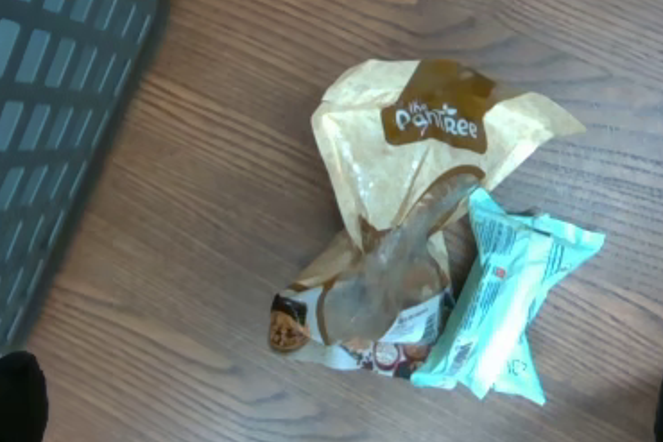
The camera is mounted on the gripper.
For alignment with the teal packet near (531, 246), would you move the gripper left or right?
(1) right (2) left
1
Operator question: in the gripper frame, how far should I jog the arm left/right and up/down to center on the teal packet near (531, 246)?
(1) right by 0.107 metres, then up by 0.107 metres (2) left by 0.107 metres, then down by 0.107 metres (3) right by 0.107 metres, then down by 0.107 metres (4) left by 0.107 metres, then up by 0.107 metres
3
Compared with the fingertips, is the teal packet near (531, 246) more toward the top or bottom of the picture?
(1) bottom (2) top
2
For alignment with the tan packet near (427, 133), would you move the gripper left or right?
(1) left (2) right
2
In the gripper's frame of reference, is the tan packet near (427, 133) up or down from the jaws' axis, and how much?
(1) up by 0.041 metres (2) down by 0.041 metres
2
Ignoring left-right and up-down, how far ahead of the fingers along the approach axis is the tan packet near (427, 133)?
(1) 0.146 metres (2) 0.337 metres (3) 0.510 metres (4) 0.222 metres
4
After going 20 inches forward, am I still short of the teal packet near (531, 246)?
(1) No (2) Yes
1
